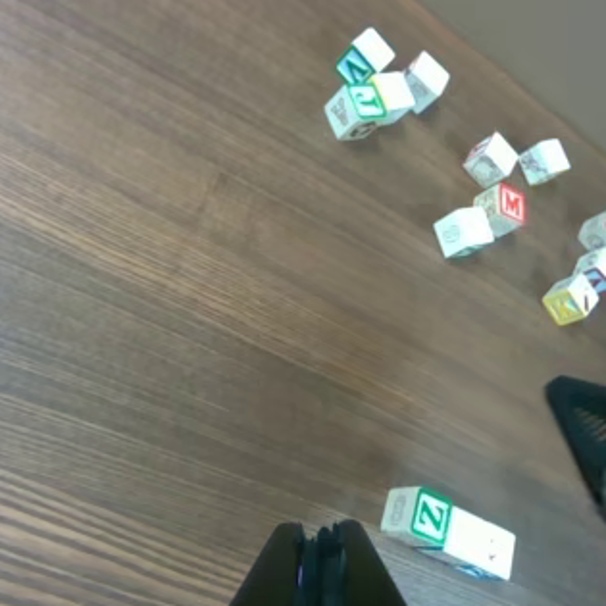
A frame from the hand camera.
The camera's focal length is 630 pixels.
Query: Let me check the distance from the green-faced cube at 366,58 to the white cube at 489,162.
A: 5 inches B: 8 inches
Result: A
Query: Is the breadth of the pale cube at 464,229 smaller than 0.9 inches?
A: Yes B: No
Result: B
